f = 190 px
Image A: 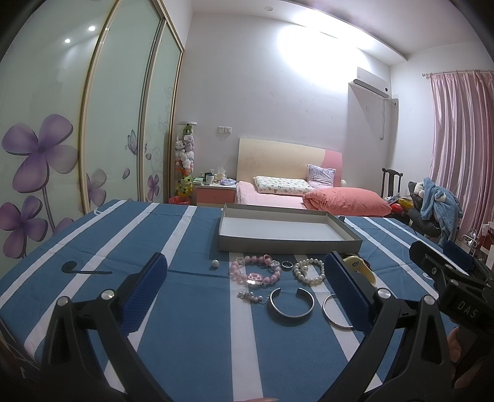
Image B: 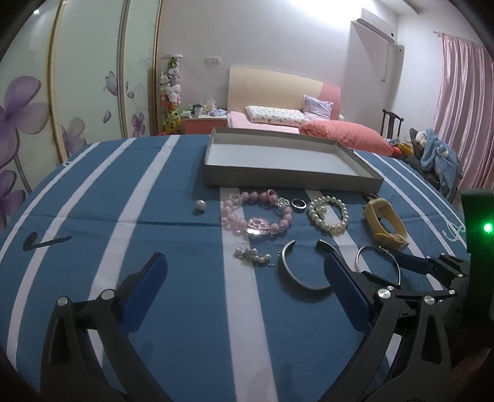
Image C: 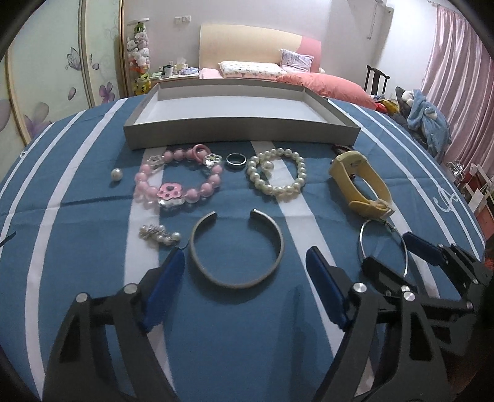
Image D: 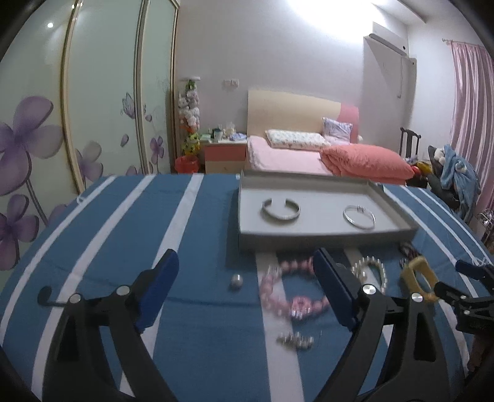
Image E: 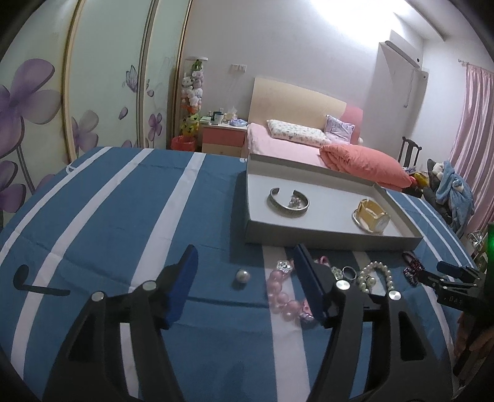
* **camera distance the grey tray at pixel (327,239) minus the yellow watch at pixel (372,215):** -0.05 m
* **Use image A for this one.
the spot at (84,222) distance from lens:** 0.37 m
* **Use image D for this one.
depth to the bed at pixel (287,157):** 1.58 m
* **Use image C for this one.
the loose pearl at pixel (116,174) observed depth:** 0.16 m
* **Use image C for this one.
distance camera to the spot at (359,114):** 0.41 m
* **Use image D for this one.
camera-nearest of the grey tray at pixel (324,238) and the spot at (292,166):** the grey tray at pixel (324,238)
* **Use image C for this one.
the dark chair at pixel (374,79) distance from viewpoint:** 1.71 m
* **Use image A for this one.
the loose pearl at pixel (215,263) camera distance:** 0.31 m
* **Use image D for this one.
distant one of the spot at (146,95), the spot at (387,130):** the spot at (387,130)
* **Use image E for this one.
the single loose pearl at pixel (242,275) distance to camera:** 0.17 m
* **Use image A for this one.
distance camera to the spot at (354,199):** 1.34 m
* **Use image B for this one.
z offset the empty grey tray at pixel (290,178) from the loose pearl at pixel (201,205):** 0.05 m
